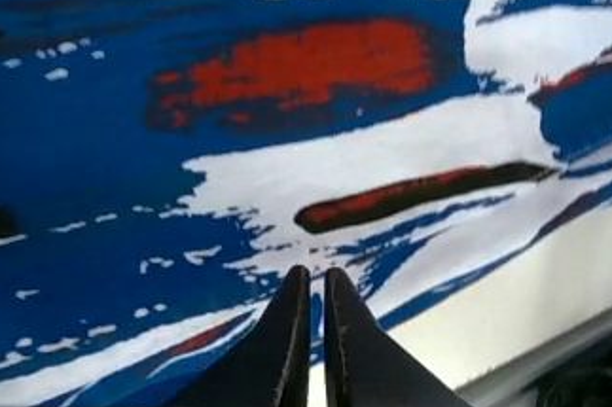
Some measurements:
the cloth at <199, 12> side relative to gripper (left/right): Left.
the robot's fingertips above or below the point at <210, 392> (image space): Above.
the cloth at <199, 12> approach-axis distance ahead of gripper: 8.2cm.
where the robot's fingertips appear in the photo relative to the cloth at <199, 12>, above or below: Below.
